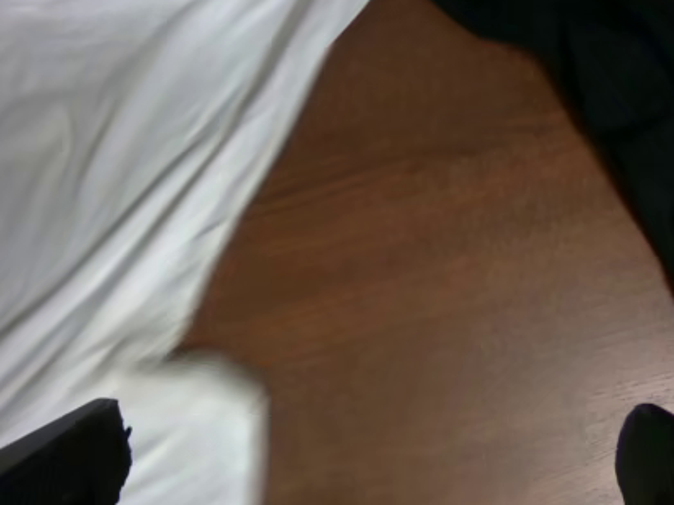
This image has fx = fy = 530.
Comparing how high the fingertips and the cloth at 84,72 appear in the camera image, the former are lower.
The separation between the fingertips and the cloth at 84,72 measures 379 mm.
